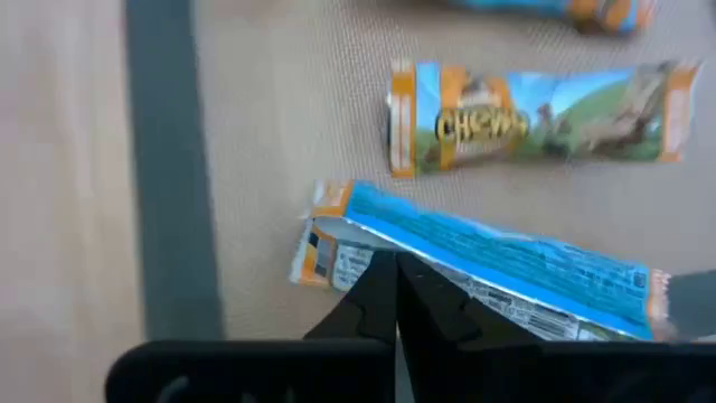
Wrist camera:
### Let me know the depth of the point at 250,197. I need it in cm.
13.0

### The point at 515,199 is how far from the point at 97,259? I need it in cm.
15.4

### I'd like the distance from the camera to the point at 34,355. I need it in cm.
11.3

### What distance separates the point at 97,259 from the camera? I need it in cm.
12.0

